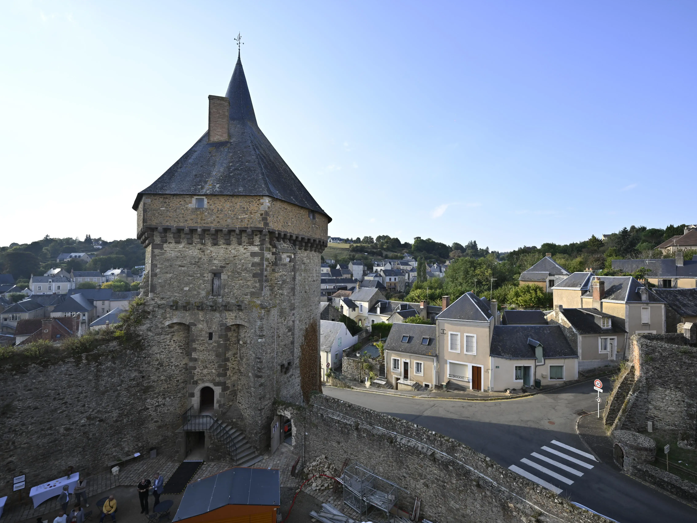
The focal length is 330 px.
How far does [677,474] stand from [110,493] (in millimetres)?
16863

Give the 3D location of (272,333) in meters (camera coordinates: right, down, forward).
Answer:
(-2.63, 2.51, 11.66)

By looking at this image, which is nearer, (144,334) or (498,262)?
(144,334)

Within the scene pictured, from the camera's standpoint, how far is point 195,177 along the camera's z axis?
12.2 m

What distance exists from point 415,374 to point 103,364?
17.6 meters

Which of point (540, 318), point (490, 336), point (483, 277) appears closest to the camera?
point (490, 336)

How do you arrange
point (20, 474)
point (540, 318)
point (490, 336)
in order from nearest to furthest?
1. point (20, 474)
2. point (490, 336)
3. point (540, 318)

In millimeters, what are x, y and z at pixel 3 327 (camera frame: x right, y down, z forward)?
(-44015, 8483, 44319)

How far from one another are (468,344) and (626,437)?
999cm

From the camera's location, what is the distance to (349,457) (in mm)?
10415

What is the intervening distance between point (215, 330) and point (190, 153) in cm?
699

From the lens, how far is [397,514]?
29.5ft

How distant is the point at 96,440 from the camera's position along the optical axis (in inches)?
426

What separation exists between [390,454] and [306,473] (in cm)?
328

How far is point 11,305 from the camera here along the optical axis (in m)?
47.6

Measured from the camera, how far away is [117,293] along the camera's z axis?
58.0m

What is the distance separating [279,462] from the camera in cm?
1152

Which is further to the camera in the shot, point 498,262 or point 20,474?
point 498,262

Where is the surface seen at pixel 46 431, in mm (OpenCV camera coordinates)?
(-8758, 4967, 10029)

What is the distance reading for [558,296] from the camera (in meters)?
30.0

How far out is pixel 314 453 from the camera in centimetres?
1130

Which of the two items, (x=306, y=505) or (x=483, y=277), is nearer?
(x=306, y=505)

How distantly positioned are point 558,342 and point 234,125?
2174cm
